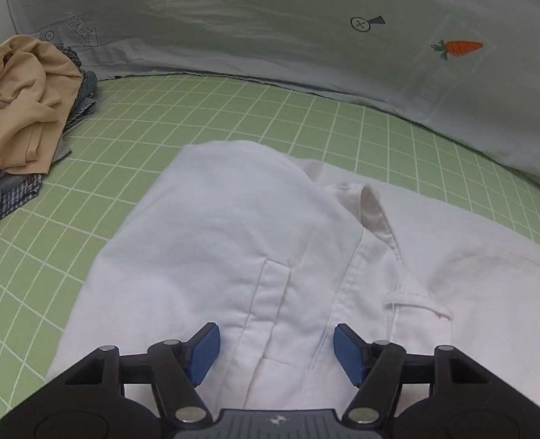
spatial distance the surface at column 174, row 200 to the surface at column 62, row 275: 6 inches
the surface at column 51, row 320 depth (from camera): 7 inches
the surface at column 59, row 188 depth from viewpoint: 11 inches
